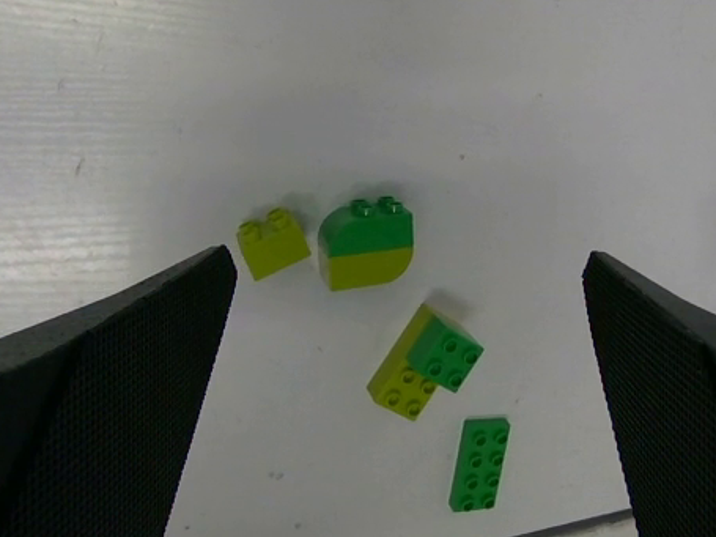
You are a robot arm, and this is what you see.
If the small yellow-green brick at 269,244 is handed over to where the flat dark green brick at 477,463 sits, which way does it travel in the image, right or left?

right

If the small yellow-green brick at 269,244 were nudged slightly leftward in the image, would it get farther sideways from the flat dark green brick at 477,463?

yes

